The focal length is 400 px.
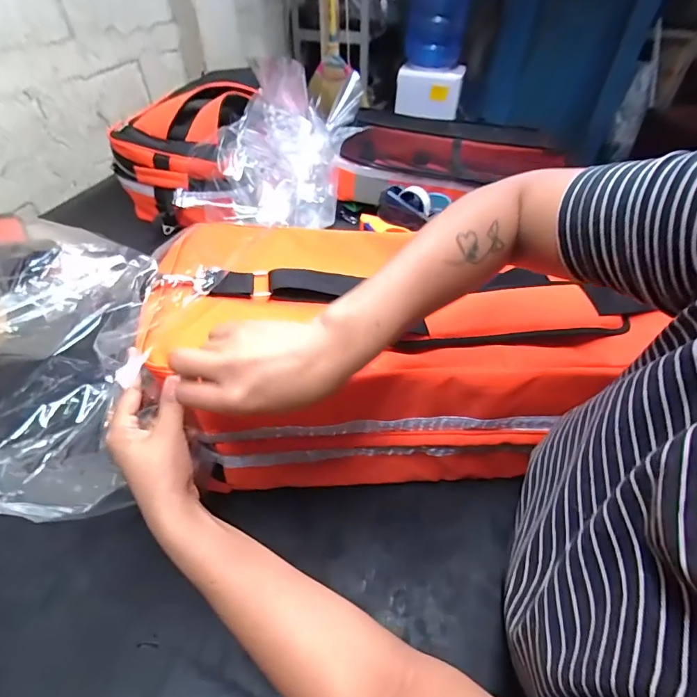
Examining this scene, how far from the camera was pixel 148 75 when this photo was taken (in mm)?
1322

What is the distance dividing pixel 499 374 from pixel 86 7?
56.90 inches

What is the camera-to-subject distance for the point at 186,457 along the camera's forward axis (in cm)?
32.7

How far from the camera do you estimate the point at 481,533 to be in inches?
19.36

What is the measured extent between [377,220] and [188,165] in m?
0.441

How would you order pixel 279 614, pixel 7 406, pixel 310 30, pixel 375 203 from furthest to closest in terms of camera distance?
1. pixel 310 30
2. pixel 375 203
3. pixel 7 406
4. pixel 279 614

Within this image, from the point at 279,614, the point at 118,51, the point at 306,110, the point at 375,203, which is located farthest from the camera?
the point at 118,51

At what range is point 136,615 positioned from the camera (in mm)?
417

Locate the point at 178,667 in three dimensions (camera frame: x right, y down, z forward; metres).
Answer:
(-0.168, 0.314, 0.394)

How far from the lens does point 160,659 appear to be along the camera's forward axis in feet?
1.307

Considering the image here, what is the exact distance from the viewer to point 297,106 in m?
0.932

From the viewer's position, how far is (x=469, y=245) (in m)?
0.313

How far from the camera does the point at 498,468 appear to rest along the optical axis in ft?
1.690

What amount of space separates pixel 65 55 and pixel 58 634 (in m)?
1.326

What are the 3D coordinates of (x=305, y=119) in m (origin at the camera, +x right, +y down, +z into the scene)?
(-0.104, -0.547, 0.958)

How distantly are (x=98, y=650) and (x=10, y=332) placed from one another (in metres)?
0.496

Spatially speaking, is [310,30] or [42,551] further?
[310,30]

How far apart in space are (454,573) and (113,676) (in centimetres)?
36.2

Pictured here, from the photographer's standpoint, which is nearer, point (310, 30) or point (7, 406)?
point (7, 406)

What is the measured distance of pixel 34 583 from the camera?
43.1 cm

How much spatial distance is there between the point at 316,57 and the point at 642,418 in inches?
101.97

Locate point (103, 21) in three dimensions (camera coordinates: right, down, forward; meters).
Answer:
(-0.696, -0.929, 1.135)

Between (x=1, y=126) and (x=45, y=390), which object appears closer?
(x=45, y=390)
